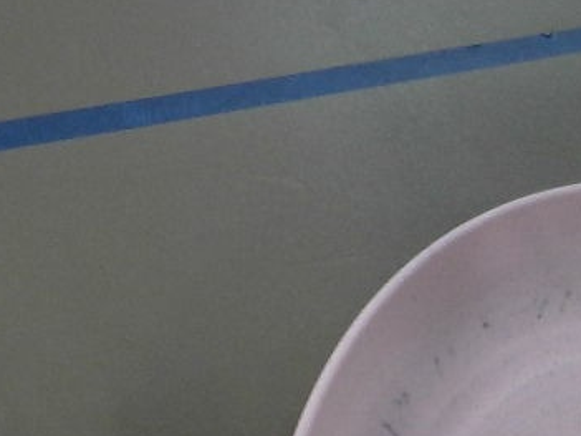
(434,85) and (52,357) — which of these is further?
(434,85)

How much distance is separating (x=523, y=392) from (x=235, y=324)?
0.080 metres

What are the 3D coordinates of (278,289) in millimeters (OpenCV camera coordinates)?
(-3, 20, 214)

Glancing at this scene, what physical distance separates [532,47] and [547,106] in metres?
0.025

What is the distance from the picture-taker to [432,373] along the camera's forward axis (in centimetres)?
20.3

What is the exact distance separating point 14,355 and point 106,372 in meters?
0.024

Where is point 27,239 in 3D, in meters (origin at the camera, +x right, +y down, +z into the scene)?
(-0.072, 0.006, 0.204)

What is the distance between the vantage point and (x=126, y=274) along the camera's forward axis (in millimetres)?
206

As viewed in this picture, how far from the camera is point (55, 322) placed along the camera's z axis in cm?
19.6

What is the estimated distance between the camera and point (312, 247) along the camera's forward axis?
222 mm

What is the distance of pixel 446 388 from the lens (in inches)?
8.09

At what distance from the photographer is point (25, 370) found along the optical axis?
0.189 metres

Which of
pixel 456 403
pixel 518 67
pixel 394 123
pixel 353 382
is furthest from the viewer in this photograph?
pixel 518 67

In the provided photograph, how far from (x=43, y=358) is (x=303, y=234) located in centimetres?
8.0

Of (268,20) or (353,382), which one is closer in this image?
(353,382)

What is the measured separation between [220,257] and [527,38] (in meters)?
0.140

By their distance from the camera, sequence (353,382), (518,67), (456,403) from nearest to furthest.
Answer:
(353,382) < (456,403) < (518,67)

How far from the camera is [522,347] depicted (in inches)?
8.55

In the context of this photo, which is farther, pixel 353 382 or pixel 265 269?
pixel 265 269

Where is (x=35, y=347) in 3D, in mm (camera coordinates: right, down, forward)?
(-65, 33, 192)

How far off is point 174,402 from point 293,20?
0.134 m

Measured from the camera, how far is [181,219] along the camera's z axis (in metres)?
0.217

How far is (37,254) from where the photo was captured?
203 mm
